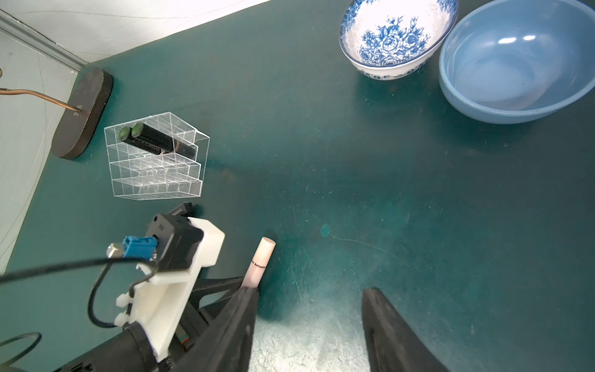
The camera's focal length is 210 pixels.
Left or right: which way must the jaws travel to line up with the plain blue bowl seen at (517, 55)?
right

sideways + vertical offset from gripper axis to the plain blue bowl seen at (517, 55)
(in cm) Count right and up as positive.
[22.3, 10.1]

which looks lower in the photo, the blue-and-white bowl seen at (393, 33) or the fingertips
the fingertips

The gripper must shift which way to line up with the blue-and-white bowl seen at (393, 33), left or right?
right

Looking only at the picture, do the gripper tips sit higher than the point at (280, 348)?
yes

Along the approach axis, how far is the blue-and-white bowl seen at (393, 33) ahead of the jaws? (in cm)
25.1

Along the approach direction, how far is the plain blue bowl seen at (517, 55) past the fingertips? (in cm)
19.1

